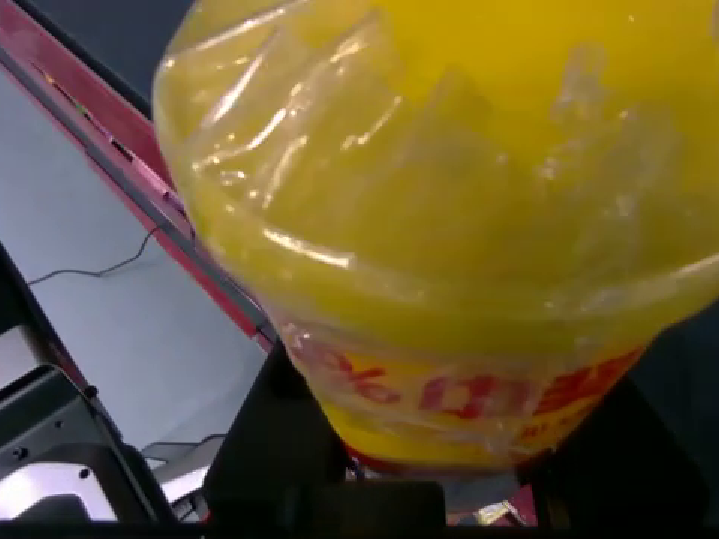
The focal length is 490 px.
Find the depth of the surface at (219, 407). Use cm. ~116.9 centimeters
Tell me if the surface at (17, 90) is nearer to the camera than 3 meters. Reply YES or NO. YES
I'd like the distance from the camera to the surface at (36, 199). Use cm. ~142.5 centimeters
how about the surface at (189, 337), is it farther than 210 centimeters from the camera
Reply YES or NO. NO
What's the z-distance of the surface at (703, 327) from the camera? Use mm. ~226 millimeters
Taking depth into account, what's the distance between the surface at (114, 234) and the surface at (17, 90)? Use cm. ~62.6 centimeters
